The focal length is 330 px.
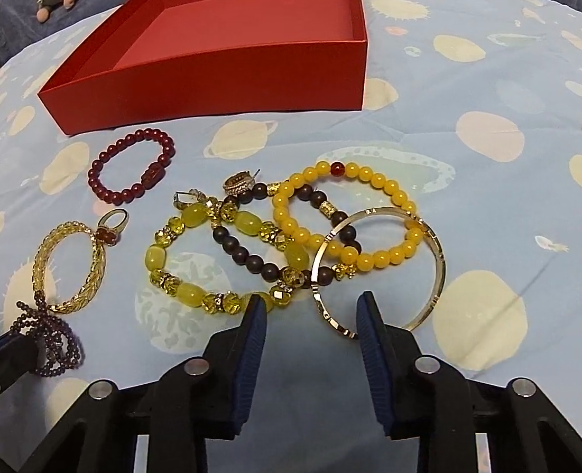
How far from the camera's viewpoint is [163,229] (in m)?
0.159

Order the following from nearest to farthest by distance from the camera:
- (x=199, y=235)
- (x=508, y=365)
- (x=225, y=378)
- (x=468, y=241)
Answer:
1. (x=225, y=378)
2. (x=508, y=365)
3. (x=468, y=241)
4. (x=199, y=235)

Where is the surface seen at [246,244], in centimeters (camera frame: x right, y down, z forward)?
(-2.1, 0.4, 15.6)

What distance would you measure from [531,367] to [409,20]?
0.292 m

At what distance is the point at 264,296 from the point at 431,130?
13.4 centimetres

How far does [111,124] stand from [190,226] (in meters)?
0.125

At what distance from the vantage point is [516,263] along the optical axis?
130 millimetres

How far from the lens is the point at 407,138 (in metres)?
0.172

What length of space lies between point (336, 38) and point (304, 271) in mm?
201

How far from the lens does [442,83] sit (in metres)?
0.193

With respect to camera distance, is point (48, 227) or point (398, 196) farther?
point (48, 227)

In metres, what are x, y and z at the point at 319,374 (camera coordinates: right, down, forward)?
(0.011, 0.056, 0.123)

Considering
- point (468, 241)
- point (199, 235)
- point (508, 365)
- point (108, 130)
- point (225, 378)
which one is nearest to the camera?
point (225, 378)

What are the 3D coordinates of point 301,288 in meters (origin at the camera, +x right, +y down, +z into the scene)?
(0.004, 0.022, 0.140)

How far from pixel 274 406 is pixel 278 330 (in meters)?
0.032

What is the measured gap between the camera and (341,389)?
119 millimetres

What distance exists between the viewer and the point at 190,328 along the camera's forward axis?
0.455 feet

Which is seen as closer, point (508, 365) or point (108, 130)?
point (508, 365)

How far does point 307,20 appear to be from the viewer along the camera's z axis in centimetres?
25.3

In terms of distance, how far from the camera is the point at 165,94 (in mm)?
184

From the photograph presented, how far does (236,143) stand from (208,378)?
0.469 ft

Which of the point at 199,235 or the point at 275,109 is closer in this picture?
the point at 199,235

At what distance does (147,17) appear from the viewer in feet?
0.976
